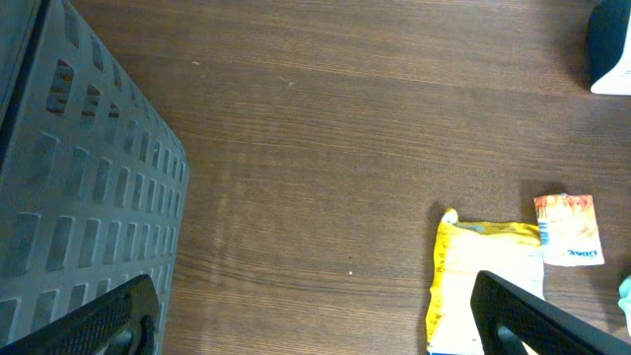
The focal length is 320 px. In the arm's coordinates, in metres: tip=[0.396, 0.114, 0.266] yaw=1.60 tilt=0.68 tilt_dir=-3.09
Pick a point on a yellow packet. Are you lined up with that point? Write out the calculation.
Yellow packet: pixel (478, 246)
Where the gripper would land if lowered vertically: (318, 262)
Gap right in the image ~ 0.174 m
Gap up in the image ~ 0.019 m
Image right, in the arm's axes = (cos(yaw), sin(yaw)) = (cos(1.60), sin(1.60)) = (-0.029, 1.000)
Image up, in the arm's axes = (-sin(yaw), cos(yaw)) = (-1.000, -0.029)
Move = gap right * image right + gap up * image up = 0.174 * (-0.029, 1.000) + 0.019 * (-1.000, -0.029) = (-0.024, 0.173) m
Target = tip + move = (0.396, 0.114) + (-0.024, 0.173) = (0.372, 0.287) m
Length of the move = sqrt((-0.024)**2 + 0.173**2) = 0.175 m
Lined up (within 0.02 m)? 0.175 >= 0.02, so no
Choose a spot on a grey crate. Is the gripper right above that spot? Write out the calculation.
Grey crate: pixel (95, 173)
Where the gripper would land if lowered vertically: (318, 262)
Gap right in the image ~ -0.136 m
Gap up in the image ~ 0.058 m
Image right, in the arm's axes = (cos(yaw), sin(yaw)) = (cos(1.60), sin(1.60)) = (-0.029, 1.000)
Image up, in the arm's axes = (-sin(yaw), cos(yaw)) = (-1.000, -0.029)
Move = gap right * image right + gap up * image up = -0.136 * (-0.029, 1.000) + 0.058 * (-1.000, -0.029) = (-0.054, -0.138) m
Target = tip + move = (0.396, 0.114) + (-0.054, -0.138) = (0.342, -0.024) m
Length of the move = sqrt((-0.054)**2 + (-0.138)**2) = 0.148 m
Lined up (within 0.02 m)? 0.148 >= 0.02, so no
